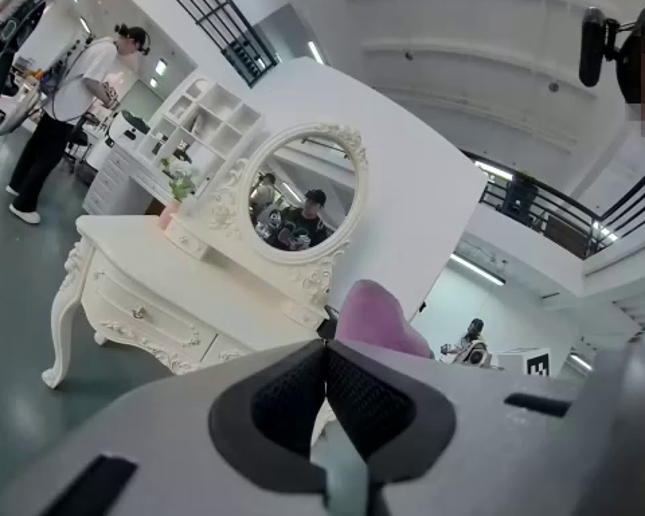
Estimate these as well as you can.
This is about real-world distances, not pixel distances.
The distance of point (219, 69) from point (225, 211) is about 3.66 metres.
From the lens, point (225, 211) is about 0.78 metres away.
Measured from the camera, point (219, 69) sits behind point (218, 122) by 0.58 metres.
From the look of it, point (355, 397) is 0.08 metres from the camera.
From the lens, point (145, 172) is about 1.39 metres away.
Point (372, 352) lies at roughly 0.10 metres from the camera.
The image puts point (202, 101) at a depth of 1.64 metres.
